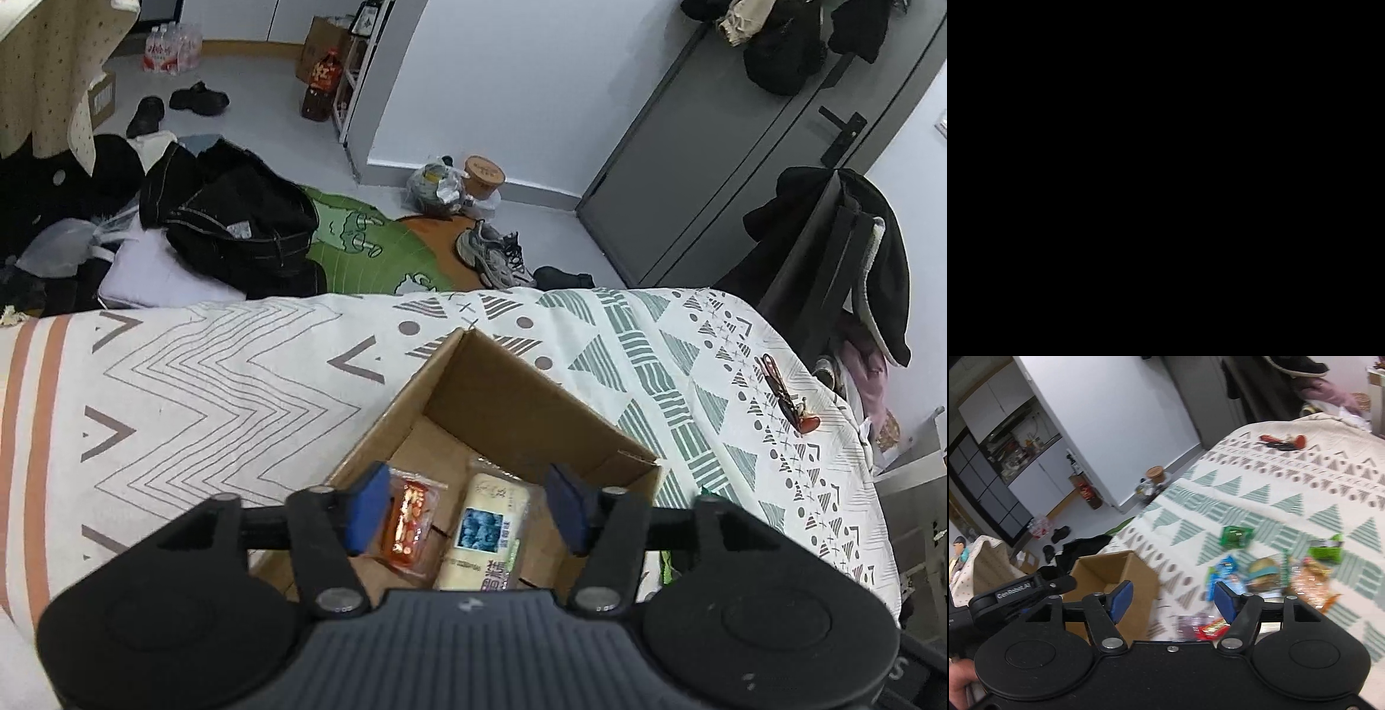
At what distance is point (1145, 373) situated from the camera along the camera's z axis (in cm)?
115.8

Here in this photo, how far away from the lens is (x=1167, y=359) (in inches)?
45.12

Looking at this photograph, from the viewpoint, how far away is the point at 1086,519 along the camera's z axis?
1790mm

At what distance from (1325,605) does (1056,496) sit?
270.2cm

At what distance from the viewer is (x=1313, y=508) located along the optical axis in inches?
12.50

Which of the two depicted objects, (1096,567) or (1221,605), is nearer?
(1221,605)

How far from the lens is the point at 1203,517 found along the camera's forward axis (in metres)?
0.448

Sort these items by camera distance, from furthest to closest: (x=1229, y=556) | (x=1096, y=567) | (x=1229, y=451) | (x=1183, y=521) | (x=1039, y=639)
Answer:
(x=1229, y=451) > (x=1183, y=521) > (x=1096, y=567) > (x=1229, y=556) > (x=1039, y=639)

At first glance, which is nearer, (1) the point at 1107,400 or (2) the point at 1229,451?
(2) the point at 1229,451

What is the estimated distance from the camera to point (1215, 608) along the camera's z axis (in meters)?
0.293

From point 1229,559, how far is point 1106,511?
1.559m

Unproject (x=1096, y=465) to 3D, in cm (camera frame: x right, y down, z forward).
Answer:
(-53.3, -48.2, 128.3)

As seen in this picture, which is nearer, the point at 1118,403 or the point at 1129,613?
the point at 1129,613

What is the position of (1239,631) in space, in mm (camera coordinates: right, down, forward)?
(23, 34, 62)

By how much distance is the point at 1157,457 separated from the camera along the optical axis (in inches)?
60.28

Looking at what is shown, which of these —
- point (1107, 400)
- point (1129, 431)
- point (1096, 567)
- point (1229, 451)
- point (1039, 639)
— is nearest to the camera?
point (1039, 639)

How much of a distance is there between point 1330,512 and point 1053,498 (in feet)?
8.773

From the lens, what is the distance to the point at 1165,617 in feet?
1.064

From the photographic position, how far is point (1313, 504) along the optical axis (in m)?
0.324

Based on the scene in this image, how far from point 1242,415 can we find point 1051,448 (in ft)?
6.914

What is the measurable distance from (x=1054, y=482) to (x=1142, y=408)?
1.542 m

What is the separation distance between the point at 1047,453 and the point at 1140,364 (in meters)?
1.555

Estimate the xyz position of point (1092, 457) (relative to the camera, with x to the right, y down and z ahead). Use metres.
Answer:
(-0.548, -0.531, 1.245)
